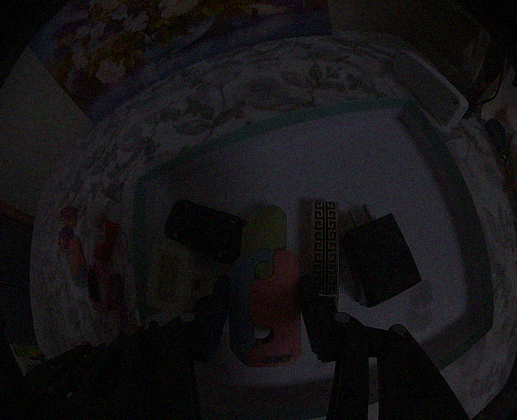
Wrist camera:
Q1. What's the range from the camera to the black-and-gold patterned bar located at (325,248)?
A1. 12.4 centimetres

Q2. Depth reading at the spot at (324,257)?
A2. 12.3 centimetres

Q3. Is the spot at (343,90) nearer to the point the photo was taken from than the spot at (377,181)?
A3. No

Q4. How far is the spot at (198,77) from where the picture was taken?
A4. 24.2 centimetres

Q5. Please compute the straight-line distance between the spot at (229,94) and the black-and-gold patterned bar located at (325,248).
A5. 21.7 centimetres

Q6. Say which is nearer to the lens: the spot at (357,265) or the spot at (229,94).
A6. The spot at (357,265)

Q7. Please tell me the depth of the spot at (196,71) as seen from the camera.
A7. 25.1 centimetres

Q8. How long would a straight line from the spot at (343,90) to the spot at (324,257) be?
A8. 19.1 centimetres

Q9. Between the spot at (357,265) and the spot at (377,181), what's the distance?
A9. 8.0 centimetres

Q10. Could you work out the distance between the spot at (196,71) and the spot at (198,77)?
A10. 3.1 centimetres

